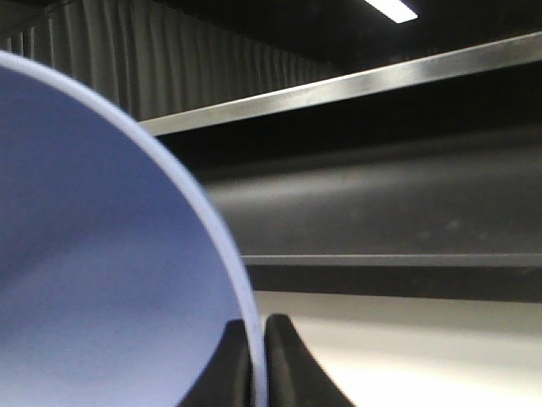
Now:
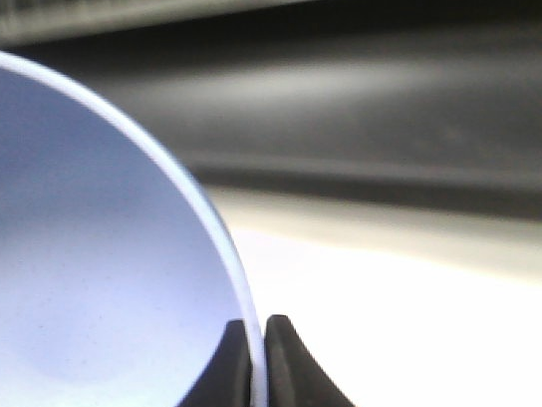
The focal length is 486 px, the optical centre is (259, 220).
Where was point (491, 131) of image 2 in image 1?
[490, 219]
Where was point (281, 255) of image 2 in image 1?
hidden
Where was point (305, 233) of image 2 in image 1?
[317, 337]
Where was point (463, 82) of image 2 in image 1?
[459, 179]
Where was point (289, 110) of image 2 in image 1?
[299, 211]
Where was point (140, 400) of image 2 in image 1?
out of view
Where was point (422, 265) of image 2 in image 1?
[440, 366]
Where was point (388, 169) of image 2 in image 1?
[396, 257]
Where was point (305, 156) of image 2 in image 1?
[316, 250]
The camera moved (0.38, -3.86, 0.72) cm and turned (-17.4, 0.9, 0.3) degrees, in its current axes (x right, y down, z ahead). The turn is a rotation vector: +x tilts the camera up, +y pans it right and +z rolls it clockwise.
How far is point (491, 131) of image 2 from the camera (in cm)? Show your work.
In image 1: (490, 219)
Lens distortion: small
With the camera's turn undone = (490, 219) rotated by (17.4, -0.9, -0.3) degrees = (491, 66)
Disparity in y = 66 − 131 = -65 px
Pixels from centre = 66 − 220 = -154 px
Depth = (focal length × move down − pixels from centre × move ahead) / disparity = (486 × (-3.86) − (-154) × 0.72) / (-65) = (-1875.96 − (-110.88)) / (-65) = -1765.08 / (-65) = 27.2 cm
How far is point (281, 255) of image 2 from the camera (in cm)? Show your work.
In image 1: hidden, so can't triangulate
Estimated depth ≈ 40.9 cm
